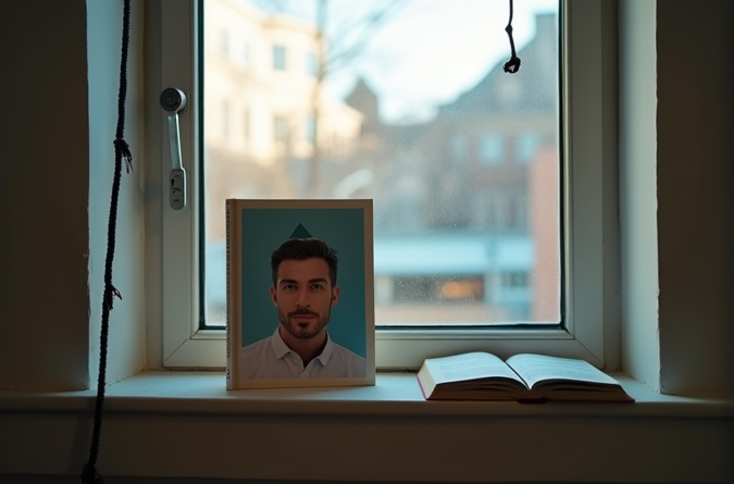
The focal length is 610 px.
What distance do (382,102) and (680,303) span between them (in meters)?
0.54

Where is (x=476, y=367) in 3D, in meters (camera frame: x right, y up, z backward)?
(0.16, -0.18, -0.89)

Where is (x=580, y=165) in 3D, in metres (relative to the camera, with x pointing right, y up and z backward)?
(0.34, 0.12, -0.99)

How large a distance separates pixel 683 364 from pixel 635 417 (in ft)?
0.35

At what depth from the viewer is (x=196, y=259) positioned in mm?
1018

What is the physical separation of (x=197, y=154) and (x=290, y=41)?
0.80ft

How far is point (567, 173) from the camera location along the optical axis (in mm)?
999

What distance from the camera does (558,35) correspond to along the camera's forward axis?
3.33 feet

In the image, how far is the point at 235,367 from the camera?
890 millimetres

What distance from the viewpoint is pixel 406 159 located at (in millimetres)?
1018

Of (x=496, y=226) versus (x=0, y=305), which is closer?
(x=0, y=305)

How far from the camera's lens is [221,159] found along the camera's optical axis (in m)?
1.03

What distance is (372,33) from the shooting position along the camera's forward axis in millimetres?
1022

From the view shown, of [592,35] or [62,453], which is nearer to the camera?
[62,453]

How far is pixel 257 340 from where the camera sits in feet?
2.96

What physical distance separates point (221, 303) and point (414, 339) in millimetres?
329

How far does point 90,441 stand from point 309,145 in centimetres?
55

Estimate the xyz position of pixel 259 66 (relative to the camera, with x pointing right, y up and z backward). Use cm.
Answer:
(-18, 29, -102)

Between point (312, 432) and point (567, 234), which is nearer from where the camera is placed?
point (312, 432)

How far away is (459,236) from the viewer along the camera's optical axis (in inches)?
40.1

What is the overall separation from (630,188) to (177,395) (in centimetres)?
74
